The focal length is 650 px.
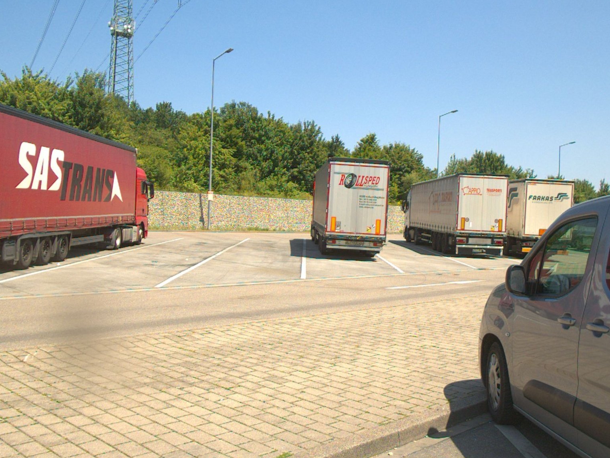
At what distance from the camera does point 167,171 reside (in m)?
48.9

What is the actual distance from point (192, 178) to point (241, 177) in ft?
17.4

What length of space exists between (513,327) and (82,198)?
19.1m

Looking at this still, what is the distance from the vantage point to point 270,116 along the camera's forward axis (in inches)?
2354

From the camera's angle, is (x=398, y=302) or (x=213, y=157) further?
(x=213, y=157)

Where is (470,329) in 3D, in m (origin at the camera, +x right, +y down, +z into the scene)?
(2.35, 1.35, 9.13)

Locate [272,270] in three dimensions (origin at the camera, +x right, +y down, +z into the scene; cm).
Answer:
(-106, 127, 2104)

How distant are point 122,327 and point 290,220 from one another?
150 ft

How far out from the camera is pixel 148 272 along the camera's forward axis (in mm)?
18438

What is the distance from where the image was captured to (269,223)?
174ft

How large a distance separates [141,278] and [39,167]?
4284mm

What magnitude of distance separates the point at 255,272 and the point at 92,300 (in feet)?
25.5

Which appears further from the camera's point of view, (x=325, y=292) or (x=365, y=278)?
(x=365, y=278)

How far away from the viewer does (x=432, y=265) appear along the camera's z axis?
25951 millimetres

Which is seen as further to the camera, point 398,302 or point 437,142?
point 437,142

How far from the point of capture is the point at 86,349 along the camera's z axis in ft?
22.7

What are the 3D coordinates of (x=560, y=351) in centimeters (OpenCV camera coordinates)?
(162, 74, 405)

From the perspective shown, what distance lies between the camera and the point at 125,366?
6.20 meters

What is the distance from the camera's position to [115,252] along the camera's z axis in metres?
24.5

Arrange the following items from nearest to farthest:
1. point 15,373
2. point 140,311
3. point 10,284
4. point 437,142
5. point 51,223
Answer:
point 15,373 < point 140,311 < point 10,284 < point 51,223 < point 437,142

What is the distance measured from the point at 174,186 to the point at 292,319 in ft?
139

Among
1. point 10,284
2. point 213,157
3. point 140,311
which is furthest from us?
point 213,157

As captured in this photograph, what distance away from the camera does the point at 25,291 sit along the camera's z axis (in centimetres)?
1391
